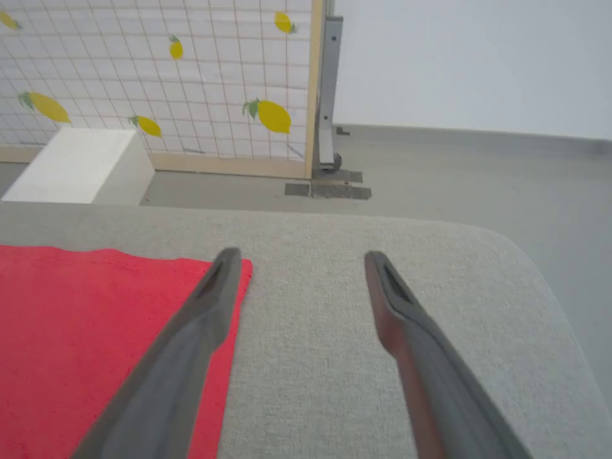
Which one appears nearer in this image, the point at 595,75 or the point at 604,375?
the point at 604,375

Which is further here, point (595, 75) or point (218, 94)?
point (595, 75)

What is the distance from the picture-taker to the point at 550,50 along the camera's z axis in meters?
0.796

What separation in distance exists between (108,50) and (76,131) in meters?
0.281

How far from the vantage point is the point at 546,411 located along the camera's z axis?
0.268m

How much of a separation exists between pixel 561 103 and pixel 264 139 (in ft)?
2.827

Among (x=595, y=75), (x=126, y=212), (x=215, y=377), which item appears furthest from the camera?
(x=595, y=75)

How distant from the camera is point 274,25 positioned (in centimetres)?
60.6

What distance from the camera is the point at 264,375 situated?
0.849ft

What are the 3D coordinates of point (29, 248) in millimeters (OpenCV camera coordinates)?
(-305, 22, 326)

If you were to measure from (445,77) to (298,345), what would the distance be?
879mm

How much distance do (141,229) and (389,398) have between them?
1.013 feet

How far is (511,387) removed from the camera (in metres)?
0.274

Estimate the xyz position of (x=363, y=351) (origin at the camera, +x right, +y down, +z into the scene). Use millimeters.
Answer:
(51, 107, 277)

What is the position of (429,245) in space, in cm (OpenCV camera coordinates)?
(14.3, 1.8, 36.9)

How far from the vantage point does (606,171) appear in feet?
3.218

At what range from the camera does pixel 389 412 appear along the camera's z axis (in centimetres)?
24.9

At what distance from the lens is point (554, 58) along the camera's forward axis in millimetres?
813

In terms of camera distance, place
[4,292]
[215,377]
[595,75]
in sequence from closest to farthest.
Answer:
[215,377], [4,292], [595,75]

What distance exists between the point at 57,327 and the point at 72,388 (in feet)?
0.207

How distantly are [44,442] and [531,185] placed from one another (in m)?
1.156

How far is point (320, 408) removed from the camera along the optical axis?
0.808 ft

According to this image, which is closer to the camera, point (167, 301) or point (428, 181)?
point (167, 301)
